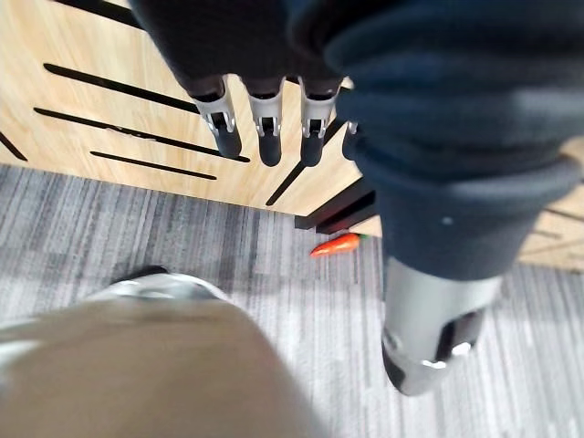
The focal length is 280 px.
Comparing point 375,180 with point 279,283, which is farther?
point 279,283

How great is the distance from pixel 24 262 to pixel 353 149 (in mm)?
716

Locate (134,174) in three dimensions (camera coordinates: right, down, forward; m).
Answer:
(-0.315, -0.101, 0.533)

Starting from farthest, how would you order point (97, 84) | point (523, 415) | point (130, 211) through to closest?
point (523, 415), point (130, 211), point (97, 84)

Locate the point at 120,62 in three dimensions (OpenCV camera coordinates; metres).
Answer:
(-0.197, -0.183, 0.306)

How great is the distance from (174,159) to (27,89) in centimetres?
19.1

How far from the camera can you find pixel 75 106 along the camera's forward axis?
0.37 meters

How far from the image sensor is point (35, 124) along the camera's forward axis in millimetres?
404

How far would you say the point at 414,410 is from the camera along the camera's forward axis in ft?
2.47

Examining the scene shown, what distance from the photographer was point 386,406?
72.8 cm

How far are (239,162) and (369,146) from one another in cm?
43.8

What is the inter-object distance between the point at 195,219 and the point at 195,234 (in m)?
0.04

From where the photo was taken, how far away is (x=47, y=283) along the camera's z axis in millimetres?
539

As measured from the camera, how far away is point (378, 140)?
0.226ft

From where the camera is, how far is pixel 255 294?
693 mm

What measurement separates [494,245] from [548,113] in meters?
0.03

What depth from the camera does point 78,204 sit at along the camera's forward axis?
60.1 centimetres

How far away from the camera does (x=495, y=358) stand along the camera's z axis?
2.923 feet

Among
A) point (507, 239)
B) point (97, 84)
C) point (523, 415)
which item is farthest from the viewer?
point (523, 415)

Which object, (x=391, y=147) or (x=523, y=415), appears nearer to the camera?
(x=391, y=147)

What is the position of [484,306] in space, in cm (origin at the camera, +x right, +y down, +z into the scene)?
(5.3, 2.2, 7.9)

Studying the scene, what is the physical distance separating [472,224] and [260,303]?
669 millimetres

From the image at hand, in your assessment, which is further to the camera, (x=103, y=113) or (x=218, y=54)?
(x=103, y=113)
